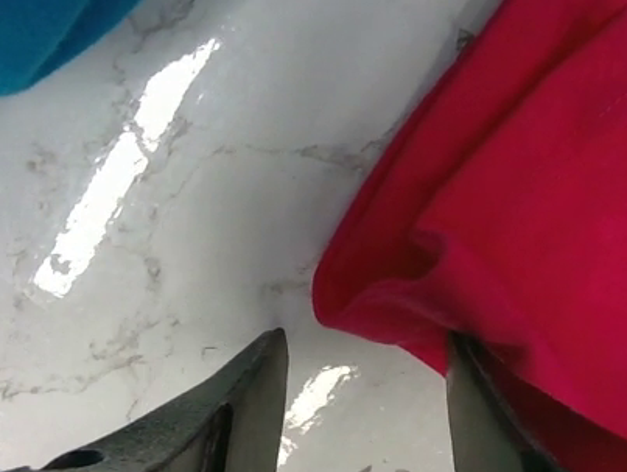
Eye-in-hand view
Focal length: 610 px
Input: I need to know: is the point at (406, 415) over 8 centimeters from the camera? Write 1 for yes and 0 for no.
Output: 1
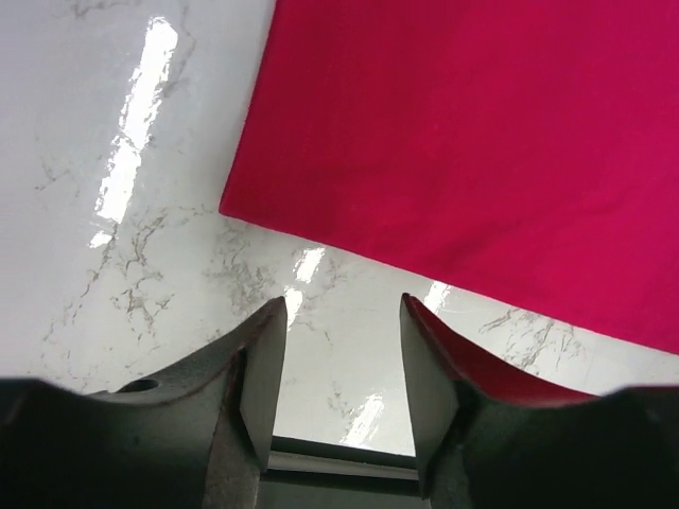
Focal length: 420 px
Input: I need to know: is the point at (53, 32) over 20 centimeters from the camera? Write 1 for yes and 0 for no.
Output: 0
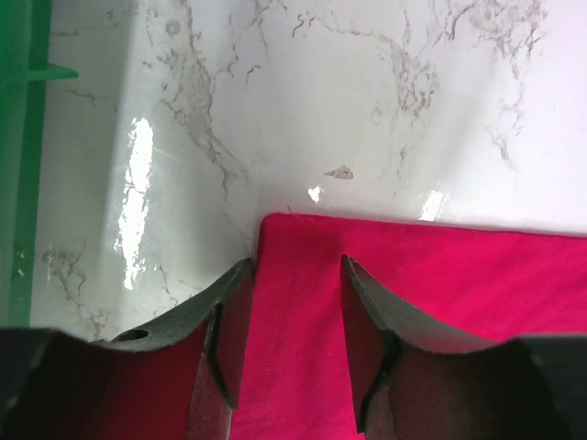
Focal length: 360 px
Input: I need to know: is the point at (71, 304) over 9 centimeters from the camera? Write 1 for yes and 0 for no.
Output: 1
